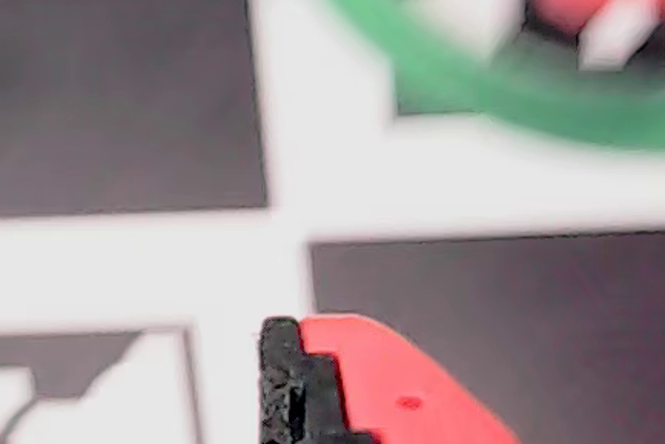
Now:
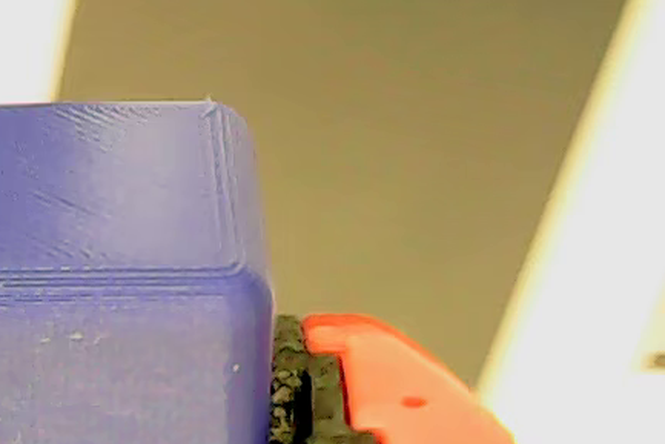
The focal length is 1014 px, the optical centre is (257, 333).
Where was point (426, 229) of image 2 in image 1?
out of view
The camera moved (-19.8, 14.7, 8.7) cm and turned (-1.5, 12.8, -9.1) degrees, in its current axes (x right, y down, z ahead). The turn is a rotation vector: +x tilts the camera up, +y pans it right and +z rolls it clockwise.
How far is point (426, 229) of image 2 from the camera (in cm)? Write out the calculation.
In image 1: out of view, so can't triangulate
Estimated depth ~ 20.7 cm
